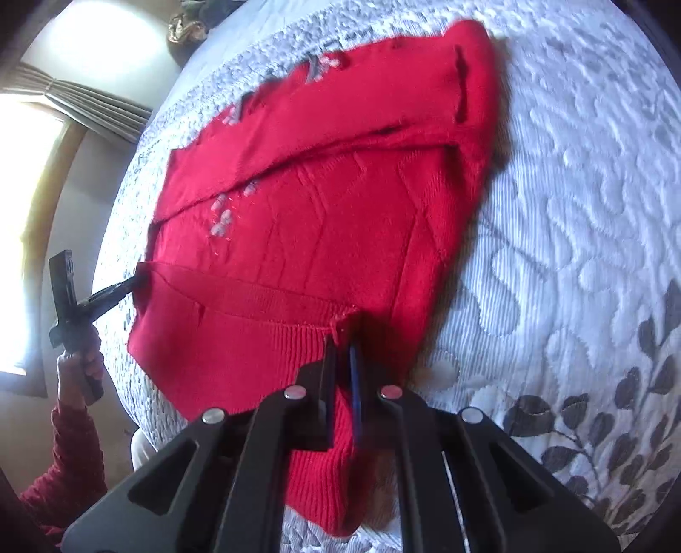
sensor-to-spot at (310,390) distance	8.3 centimeters
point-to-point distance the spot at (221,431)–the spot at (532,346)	12.4 centimeters
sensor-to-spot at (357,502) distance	11.2 centimeters
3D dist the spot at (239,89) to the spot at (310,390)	44.1 centimeters
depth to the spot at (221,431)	6.0 centimeters
